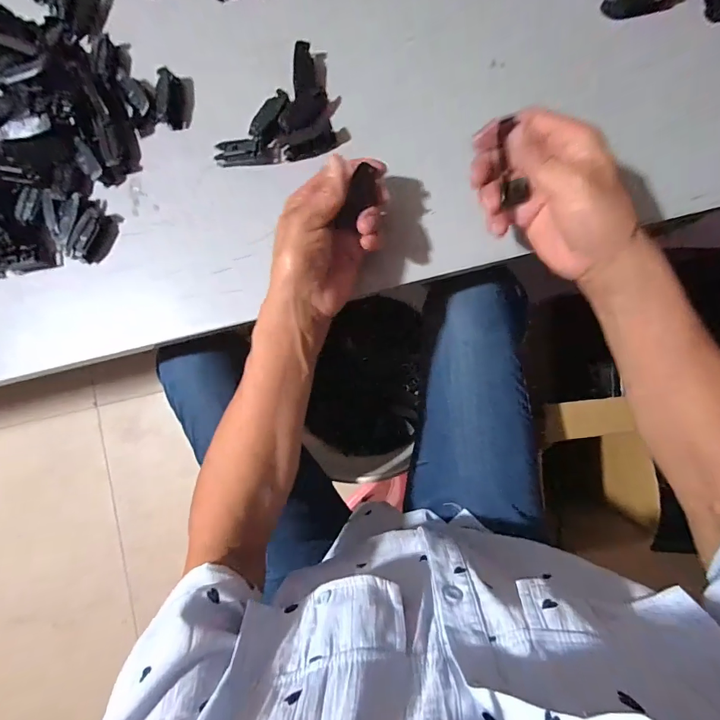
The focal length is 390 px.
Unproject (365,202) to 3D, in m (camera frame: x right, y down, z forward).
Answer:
(0.004, -0.120, 0.299)

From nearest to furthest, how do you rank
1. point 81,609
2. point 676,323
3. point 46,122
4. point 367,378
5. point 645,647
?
point 645,647 → point 676,323 → point 46,122 → point 367,378 → point 81,609

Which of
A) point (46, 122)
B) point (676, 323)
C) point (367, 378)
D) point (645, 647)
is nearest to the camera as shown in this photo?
point (645, 647)

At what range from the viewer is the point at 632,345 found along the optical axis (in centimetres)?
28.2

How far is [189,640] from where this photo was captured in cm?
22.4

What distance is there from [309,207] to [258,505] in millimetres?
231

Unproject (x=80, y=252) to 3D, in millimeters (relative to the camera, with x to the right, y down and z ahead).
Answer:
(-254, -98, 357)

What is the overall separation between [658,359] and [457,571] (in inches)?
8.29

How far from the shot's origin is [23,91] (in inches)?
13.26

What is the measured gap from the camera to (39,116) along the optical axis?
13.50 inches

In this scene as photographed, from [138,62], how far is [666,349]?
51.0 cm

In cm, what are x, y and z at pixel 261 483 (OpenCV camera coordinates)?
(-7.7, 9.7, 31.0)

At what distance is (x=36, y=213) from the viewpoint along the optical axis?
1.163 feet

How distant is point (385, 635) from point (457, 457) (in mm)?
205

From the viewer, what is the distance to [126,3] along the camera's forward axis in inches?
14.80

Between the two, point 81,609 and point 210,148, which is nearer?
point 210,148

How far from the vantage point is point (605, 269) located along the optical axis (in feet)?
0.865

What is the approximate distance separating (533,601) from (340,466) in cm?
44.4

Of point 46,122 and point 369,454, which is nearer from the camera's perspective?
point 46,122

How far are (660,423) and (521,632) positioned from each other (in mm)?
181

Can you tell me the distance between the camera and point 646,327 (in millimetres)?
270

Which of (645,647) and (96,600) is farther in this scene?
(96,600)

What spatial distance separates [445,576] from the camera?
290 millimetres
